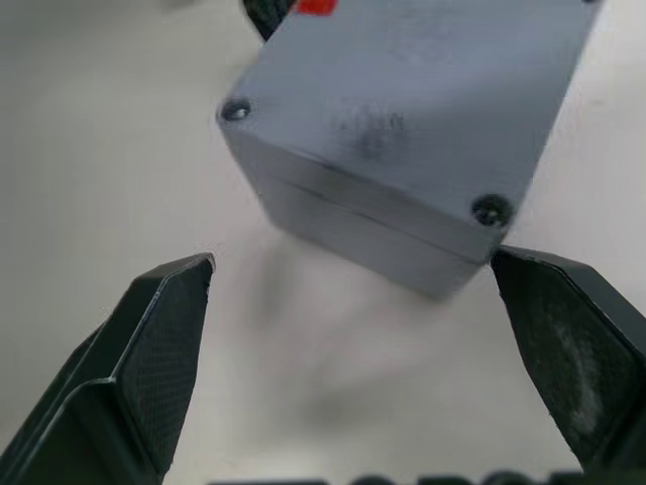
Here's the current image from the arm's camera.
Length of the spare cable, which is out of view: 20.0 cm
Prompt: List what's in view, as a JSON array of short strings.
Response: ["grey box", "corner screws", "red patch", "dark object at top edge", "left gripper finger", "right gripper finger", "pale surface"]

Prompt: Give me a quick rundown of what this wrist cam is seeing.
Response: A grey box with screws in its corners sits between two black gripper fingers, over a pale, plain surface. There's a small red patch at the top edge of the frame, next to something dark. The image is a bit soft, and the box runs out of the top of the frame.

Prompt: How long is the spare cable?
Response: 20.0 cm

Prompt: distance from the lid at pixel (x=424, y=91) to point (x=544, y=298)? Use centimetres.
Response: 5.0 centimetres

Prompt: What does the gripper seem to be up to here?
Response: Looks like grasping or releasing a grey box

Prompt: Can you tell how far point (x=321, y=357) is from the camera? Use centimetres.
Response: 12.2 centimetres

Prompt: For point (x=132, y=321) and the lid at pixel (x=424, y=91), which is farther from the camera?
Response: the lid at pixel (x=424, y=91)

